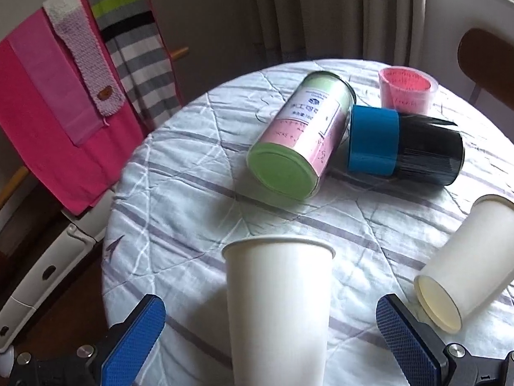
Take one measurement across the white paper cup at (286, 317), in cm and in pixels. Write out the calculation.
Physical size ~ 5.8 cm
Endpoints: (228, 317), (329, 317)
Apparent size = 329 - 228 = 101 px
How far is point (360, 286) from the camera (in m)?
0.182
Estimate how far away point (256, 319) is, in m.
0.127
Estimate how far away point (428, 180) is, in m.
0.207
